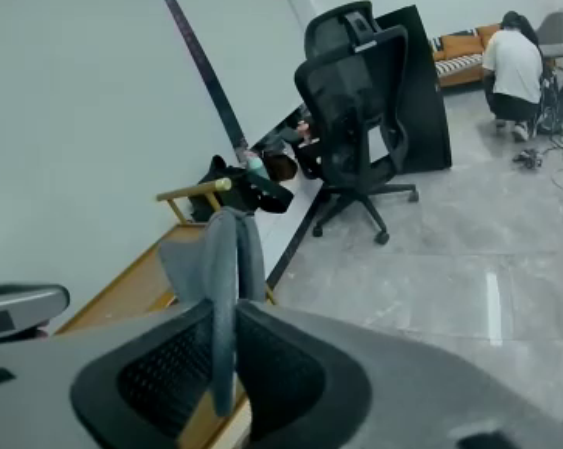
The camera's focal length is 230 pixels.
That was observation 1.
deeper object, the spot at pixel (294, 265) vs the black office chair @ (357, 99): the spot at pixel (294, 265)
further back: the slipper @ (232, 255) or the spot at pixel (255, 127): the spot at pixel (255, 127)
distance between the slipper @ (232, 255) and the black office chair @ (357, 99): 1.043 meters
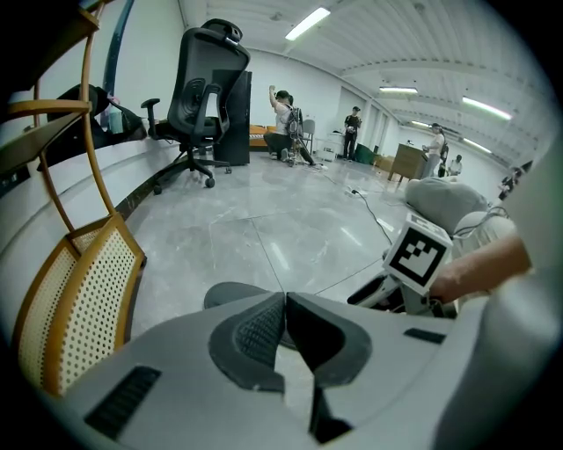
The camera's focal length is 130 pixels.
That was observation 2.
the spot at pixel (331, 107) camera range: 3.214 meters
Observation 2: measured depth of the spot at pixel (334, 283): 0.354 meters
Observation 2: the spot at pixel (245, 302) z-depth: 0.081 meters
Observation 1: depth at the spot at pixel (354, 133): 1.035 meters
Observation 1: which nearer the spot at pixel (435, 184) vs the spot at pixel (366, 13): the spot at pixel (366, 13)
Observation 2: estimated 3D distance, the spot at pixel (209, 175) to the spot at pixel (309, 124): 2.441 meters
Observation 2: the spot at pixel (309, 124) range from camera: 2.253 meters
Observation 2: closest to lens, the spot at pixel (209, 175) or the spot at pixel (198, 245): the spot at pixel (198, 245)
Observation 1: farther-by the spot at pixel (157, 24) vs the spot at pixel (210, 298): 0.733 meters
